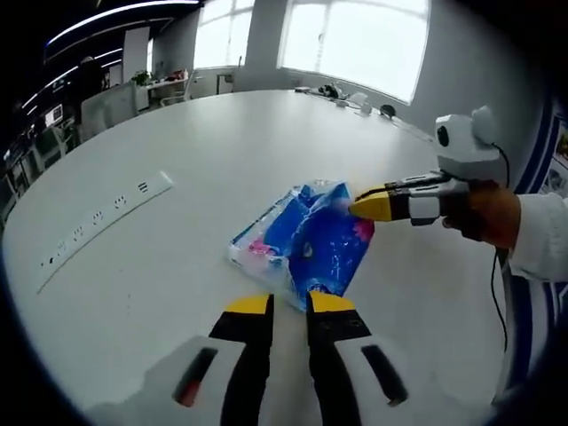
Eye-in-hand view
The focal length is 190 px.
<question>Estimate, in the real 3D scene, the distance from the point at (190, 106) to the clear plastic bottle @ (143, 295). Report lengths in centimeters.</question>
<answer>No clear plastic bottle in this image</answer>
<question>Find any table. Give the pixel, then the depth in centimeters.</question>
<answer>(266, 143), 34.1 cm</answer>
